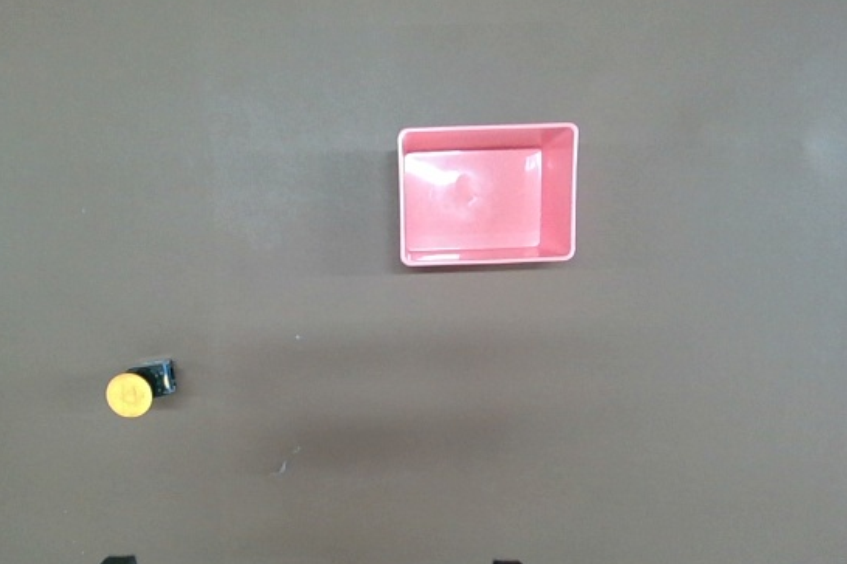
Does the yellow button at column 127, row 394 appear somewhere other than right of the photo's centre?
yes
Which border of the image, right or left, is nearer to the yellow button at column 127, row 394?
left
